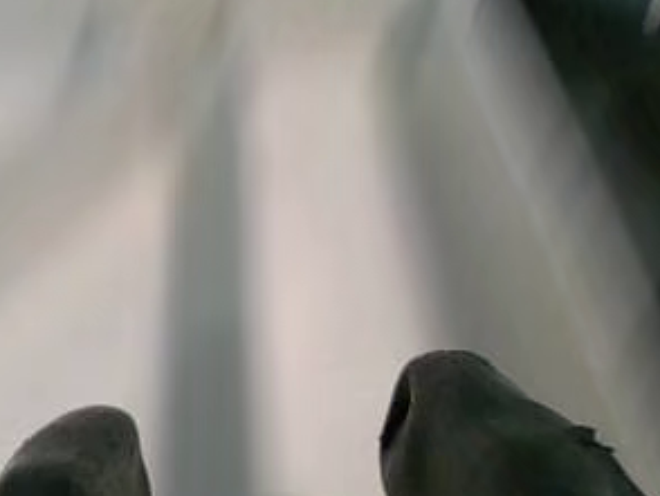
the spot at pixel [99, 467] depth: 3 in
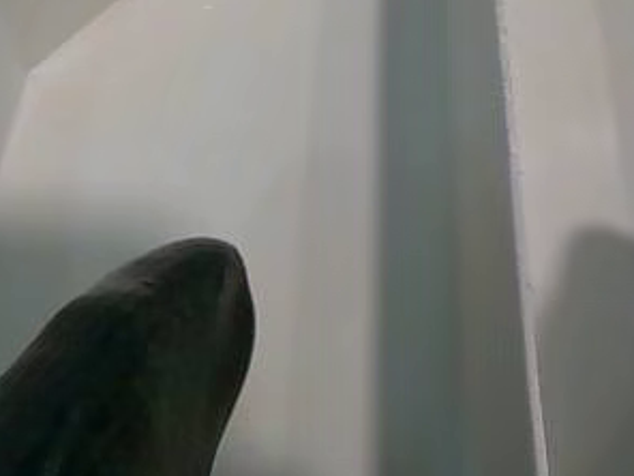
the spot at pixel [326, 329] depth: 5 in
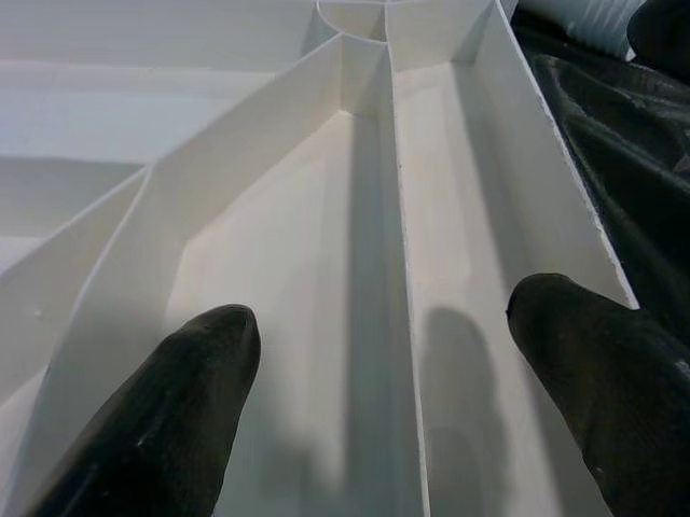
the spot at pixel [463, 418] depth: 5 in
